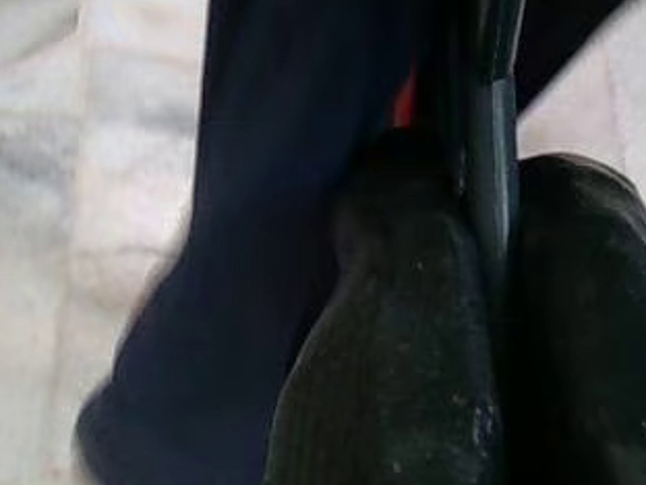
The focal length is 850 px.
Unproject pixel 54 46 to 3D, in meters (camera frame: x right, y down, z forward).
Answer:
(-0.286, -0.212, 0.912)

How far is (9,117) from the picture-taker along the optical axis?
0.88 m

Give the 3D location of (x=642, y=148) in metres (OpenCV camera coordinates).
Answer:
(0.380, -0.110, 0.951)

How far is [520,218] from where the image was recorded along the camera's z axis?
0.07 metres

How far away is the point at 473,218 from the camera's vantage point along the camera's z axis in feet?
0.25

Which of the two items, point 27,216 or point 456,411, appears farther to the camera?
point 27,216

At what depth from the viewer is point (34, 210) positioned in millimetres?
845

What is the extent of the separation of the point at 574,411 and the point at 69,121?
2.891ft

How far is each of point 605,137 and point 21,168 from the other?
2.094ft

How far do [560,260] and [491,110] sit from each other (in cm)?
2.1

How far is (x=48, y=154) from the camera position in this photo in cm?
86.8

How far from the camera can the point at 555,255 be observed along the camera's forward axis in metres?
0.07

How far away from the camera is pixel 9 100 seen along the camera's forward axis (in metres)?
0.88

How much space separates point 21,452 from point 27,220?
21.4 centimetres

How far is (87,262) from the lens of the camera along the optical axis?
2.730 feet

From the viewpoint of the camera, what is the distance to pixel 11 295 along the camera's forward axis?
814mm

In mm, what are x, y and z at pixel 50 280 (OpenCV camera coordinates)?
(-252, 33, 822)

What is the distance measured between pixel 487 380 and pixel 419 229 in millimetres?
19

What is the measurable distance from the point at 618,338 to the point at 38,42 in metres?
0.94
